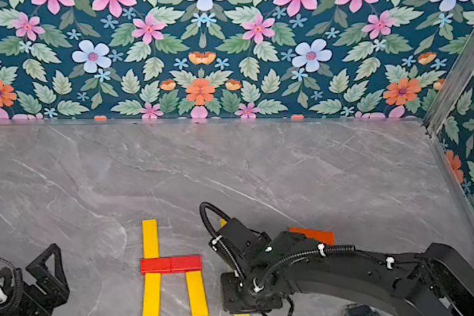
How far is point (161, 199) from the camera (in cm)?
108.1
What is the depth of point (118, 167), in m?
1.141
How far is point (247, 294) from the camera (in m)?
0.786
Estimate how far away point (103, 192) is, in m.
1.095
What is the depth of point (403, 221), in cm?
104.8
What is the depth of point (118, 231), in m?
1.031
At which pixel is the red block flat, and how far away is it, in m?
(148, 266), 0.982 m
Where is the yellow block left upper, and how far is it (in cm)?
(151, 299), 91.7 cm
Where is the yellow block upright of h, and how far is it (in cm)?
(149, 229), 102.1 cm
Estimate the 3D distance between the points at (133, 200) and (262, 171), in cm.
30.7
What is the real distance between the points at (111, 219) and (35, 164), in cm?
24.0
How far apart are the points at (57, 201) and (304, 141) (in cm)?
59.8
